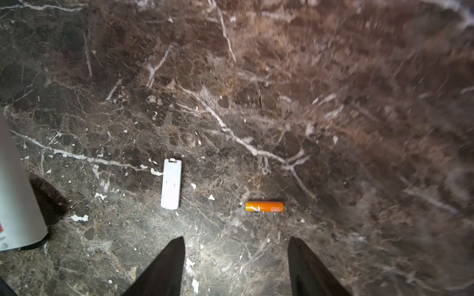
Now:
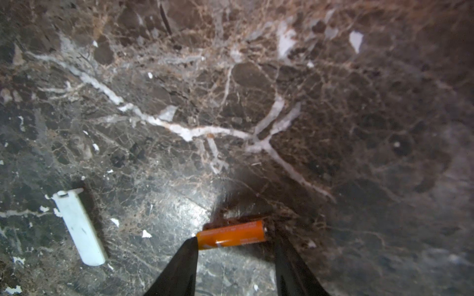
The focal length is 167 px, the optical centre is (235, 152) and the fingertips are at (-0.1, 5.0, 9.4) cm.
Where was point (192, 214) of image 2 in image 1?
[244, 192]
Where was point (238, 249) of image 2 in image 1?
[264, 216]
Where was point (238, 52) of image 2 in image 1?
[289, 126]
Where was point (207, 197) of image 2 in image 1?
[255, 185]
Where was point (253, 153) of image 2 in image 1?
[285, 169]
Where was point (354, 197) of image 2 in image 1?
[324, 201]
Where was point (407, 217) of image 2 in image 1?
[345, 215]
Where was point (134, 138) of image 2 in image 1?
[224, 145]
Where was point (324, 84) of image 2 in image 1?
[320, 151]
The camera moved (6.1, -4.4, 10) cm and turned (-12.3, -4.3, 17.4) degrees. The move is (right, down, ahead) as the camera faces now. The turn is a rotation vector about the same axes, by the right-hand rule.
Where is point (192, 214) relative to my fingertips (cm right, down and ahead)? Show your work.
In image 1: (244, 192)
Lens distortion: small
Corrected for the turn = (244, 192) rotated by (12.3, 4.3, -17.4) degrees = (262, 150)
Disparity in x = 262 - 192 = 70 px
Pixels from centre = 262 - 235 = 27 px
Depth = (focal length * move right - pixels from centre * move ahead) / disparity = (167 * 6.1 - 27 * 10) / 70 = (1018.7 - 270) / 70 = 748.7 / 70 = 10.7 cm
Right of the camera ≈ -2.7 cm
Down from the camera ≈ 3.7 cm
From the fingertips = (right, down, depth) - fingertips = (-2.7, 3.7, 10.7) - (-0.1, 5.0, 9.4) = (-2.6, -1.3, 1.3) cm
Would closing now pinch that exact spot? no
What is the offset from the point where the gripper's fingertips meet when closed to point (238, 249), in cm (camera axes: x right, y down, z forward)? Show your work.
In image 1: (264, 216)
Lens distortion: small
Corrected for the turn = (264, 216) rotated by (12.3, 4.3, -17.4) degrees = (287, 166)
Disparity in y = 166 - 249 = -83 px
Pixels from centre = 166 - 152 = 14 px
Depth = (focal length * move down - pixels from centre * move ahead) / disparity = (167 * (-4.4) - 14 * 10) / (-83) = (-734.8 - 140) / (-83) = -874.8 / (-83) = 10.5 cm
Right of the camera ≈ 0.2 cm
Down from the camera ≈ 5.7 cm
From the fingertips = (right, down, depth) - fingertips = (0.2, 5.7, 10.5) - (-0.1, 5.0, 9.4) = (0.3, 0.7, 1.1) cm
Would closing now pinch that exact spot? maybe
